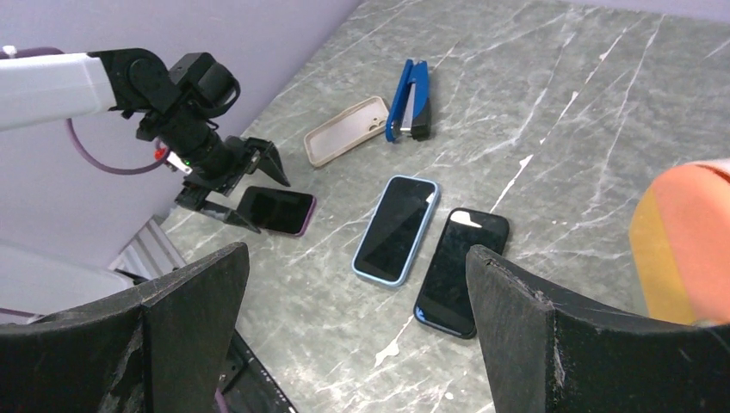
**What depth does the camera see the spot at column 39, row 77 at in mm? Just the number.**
327

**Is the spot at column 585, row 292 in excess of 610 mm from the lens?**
No.

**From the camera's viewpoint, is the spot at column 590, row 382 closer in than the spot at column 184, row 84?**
Yes.

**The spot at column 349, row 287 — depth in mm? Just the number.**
495

